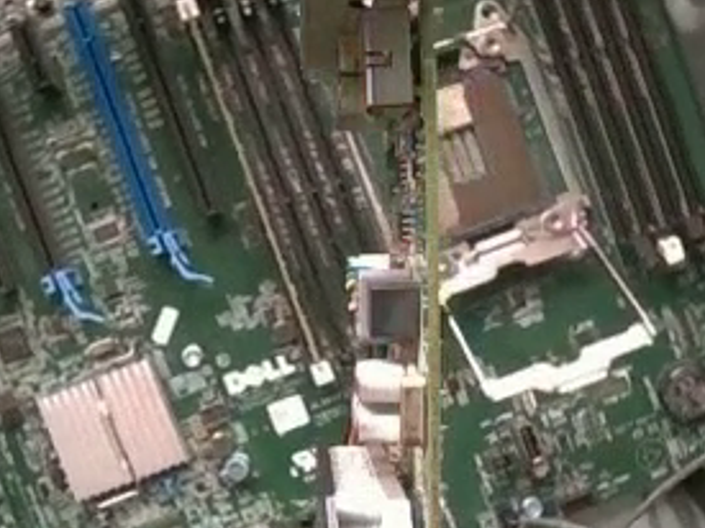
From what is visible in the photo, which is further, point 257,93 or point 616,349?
point 257,93

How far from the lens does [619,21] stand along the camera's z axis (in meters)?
0.388

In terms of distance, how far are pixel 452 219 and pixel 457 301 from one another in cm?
3.1

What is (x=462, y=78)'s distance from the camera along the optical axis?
383 millimetres

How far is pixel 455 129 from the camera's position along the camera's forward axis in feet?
1.257

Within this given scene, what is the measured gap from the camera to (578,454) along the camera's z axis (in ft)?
1.262

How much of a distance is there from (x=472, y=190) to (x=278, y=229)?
0.243 feet

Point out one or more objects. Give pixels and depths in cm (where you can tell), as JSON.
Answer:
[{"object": "green motherboard", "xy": [144, 237], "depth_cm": 37.5}, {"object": "gpu", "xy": [385, 467]}]

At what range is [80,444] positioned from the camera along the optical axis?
364 millimetres

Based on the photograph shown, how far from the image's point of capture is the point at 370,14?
139 mm

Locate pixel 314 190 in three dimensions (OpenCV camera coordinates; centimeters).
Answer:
(-1.4, -2.7, 37.7)

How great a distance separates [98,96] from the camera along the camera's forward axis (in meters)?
0.368

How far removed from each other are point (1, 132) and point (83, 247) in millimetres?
51

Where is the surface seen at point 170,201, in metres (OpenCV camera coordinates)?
(-0.068, -0.023, 0.376)

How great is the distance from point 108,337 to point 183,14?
12.0 cm

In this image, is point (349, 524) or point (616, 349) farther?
point (616, 349)

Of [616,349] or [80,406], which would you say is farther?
[80,406]

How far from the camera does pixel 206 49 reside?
0.375 meters
